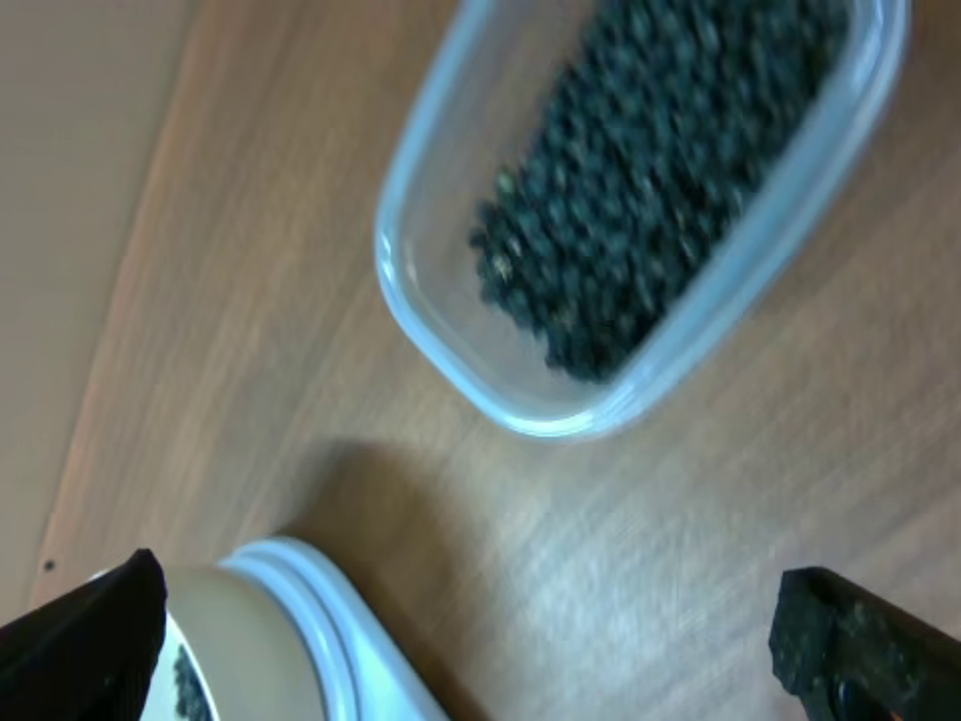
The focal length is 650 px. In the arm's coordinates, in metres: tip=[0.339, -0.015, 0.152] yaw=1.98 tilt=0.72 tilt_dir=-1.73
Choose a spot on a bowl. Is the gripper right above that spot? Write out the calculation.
Bowl: pixel (511, 43)
Spot straight below the gripper: (759, 437)
Gap right in the picture ≈ -0.065 m
Gap up in the picture ≈ 0.129 m
Picture right, in the arm's axes = (cos(yaw), sin(yaw)) = (cos(1.98), sin(1.98)) = (-0.398, 0.917)
Picture up, in the arm's axes = (-sin(yaw), cos(yaw)) = (-0.917, -0.398)
Move = gap right × picture right + gap up × picture up = -0.065 × (-0.398, 0.917) + 0.129 × (-0.917, -0.398) = (-0.092, -0.111) m
New position = tip + move = (0.339, -0.015) + (-0.092, -0.111) = (0.247, -0.126) m
Length of the move = √((-0.092)² + (-0.111)²) = 0.144 m
Lined up (within 0.02 m)? 0.144 ≥ 0.02, so no
